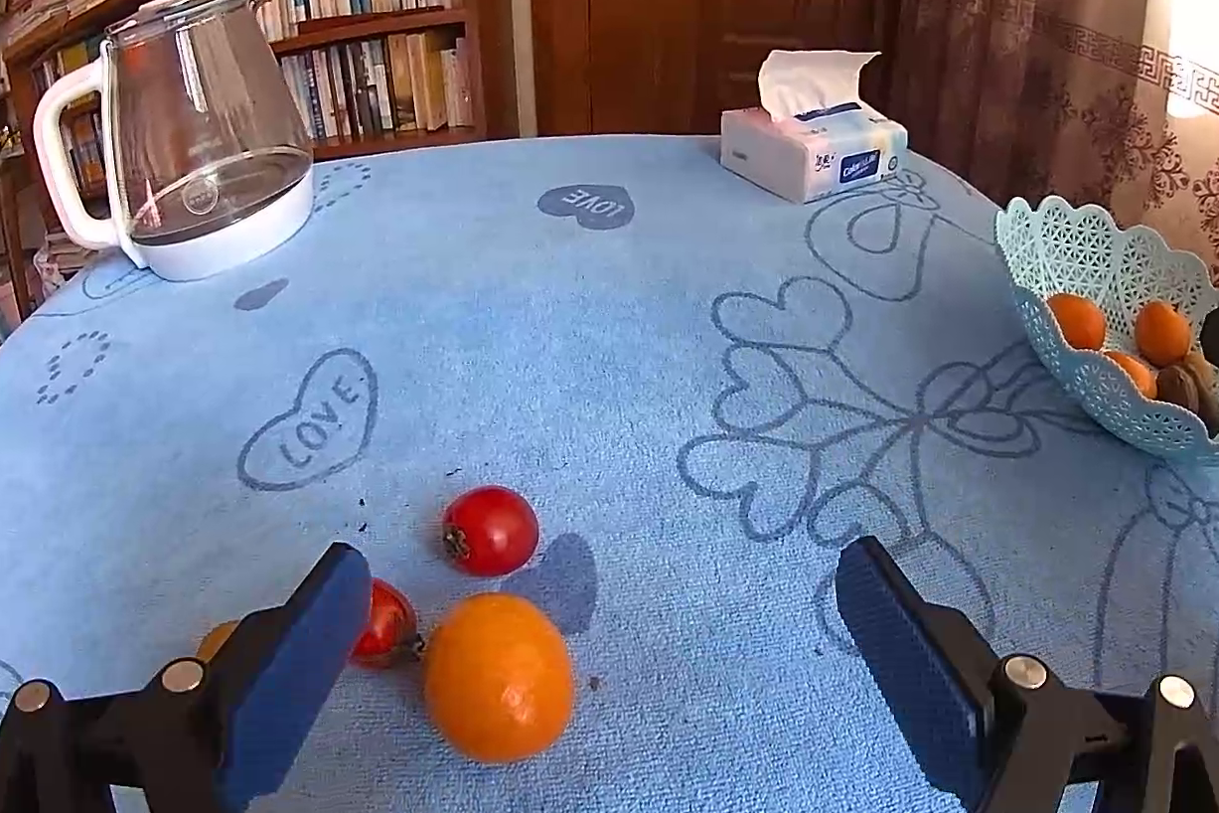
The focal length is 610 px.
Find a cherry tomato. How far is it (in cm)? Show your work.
Location: (490, 528)
Edges: (443, 531), (537, 531)
Size in pixels = 537 - 443 = 94 px
Physical size: about 2.8 cm
Depth = focal length * physical size / size in pixels = 610 * 2.8 / 94 = 18.2 cm
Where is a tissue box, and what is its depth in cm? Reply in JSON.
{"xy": [827, 151], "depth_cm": 38.8}
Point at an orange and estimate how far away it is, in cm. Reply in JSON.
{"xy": [496, 667], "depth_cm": 12.9}
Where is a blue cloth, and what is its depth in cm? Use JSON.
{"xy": [716, 380], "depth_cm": 25.5}
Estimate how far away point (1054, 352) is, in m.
0.213
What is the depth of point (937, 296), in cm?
30.7
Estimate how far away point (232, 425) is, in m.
0.232
